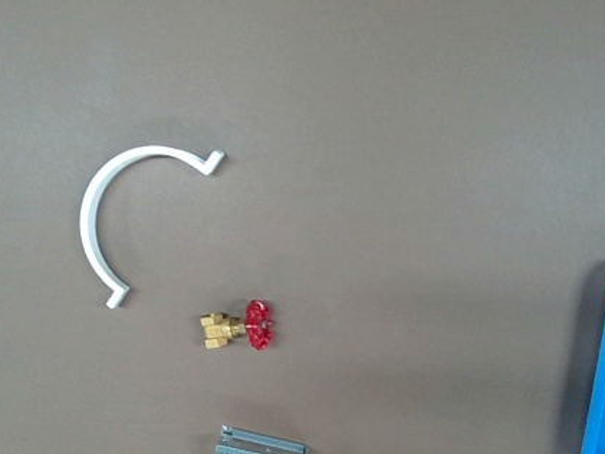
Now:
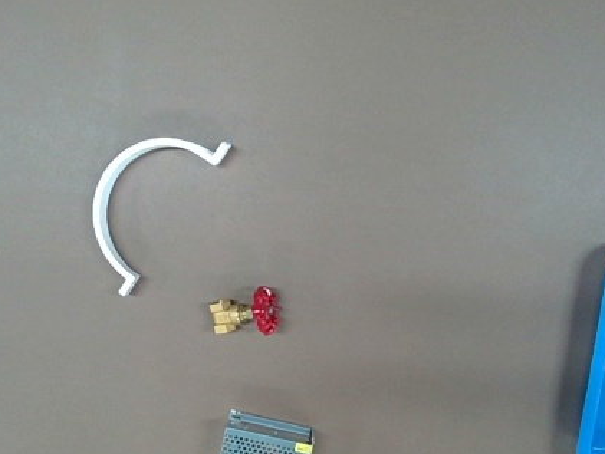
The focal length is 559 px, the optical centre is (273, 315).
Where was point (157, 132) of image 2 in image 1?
[147, 140]
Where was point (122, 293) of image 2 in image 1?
[111, 305]
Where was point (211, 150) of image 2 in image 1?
[203, 158]
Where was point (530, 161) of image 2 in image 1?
[533, 173]
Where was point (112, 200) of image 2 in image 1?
[101, 209]
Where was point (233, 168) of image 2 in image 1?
[225, 178]
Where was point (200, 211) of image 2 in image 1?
[191, 222]
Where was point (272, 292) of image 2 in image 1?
[265, 306]
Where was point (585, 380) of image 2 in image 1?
[587, 398]
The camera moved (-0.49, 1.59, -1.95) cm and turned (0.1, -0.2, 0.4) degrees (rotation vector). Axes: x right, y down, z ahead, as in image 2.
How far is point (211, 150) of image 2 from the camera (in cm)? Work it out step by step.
In image 1: (203, 158)
Lens distortion: small
Without the rotation = (203, 158) rotated by (-0.1, 0.2, -0.4) degrees = (204, 160)
Disparity in y = 160 - 150 = 10 px
Pixels from centre = 160 - 315 = -155 px
Depth = (focal length * move down - pixels from centre * move ahead) / disparity = (559 * 1.59 - (-155) * (-1.95)) / 10 = (888.81 - 302.25) / 10 = 586.56 / 10 = 58.7 cm
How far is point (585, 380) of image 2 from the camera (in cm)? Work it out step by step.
In image 1: (587, 398)
Lens distortion: small
Without the rotation = (587, 398) rotated by (-0.1, 0.2, -0.4) degrees = (590, 397)
Disparity in y = 397 - 380 = 17 px
Pixels from centre = 397 - 315 = 82 px
Depth = (focal length * move down - pixels from centre * move ahead) / disparity = (559 * 1.59 - 82 * (-1.95)) / 17 = (888.81 - (-159.9)) / 17 = 1048.71 / 17 = 61.7 cm
